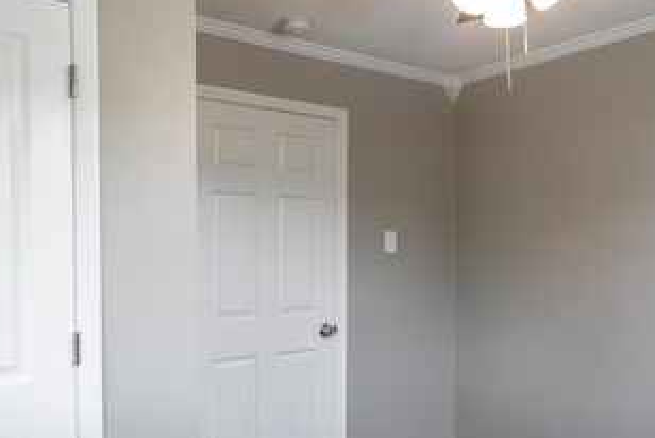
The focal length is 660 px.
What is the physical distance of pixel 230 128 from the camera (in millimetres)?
3190

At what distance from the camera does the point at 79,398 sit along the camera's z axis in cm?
184

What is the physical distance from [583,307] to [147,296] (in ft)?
7.17

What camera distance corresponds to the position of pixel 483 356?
3695mm

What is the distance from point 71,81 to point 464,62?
92.3 inches

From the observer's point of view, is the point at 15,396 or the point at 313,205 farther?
the point at 313,205

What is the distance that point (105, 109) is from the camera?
1931 mm

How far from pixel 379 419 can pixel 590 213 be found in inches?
61.9

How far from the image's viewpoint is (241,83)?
323cm

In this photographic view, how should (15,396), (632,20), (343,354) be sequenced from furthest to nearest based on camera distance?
(343,354) > (632,20) > (15,396)

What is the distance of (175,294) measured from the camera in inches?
79.8

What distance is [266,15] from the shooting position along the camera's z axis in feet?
10.0

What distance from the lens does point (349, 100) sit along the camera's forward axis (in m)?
3.58

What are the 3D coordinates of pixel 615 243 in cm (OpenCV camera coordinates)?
(140, 12, 306)

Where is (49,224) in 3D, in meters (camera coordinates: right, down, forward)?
(-0.71, 0.02, 1.83)

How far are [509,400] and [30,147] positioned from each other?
107 inches

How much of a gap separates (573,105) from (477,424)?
6.12 ft

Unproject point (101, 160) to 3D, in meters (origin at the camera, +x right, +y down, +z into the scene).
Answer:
(-0.61, -0.15, 1.91)

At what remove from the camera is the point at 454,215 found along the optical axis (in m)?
3.93

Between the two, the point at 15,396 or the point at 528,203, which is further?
the point at 528,203

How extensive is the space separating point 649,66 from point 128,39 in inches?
89.5

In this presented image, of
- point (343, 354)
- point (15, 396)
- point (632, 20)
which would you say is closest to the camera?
point (15, 396)

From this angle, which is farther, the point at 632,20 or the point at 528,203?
the point at 528,203
